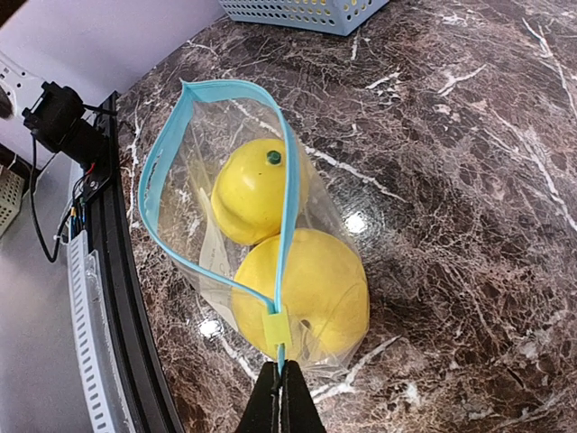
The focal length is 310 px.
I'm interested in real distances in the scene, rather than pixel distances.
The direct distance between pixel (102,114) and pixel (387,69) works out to 47.2 centimetres.
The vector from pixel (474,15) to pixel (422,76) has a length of 14.4 centimetres.
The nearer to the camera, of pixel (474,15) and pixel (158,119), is pixel (474,15).
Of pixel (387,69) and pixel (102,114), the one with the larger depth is pixel (102,114).
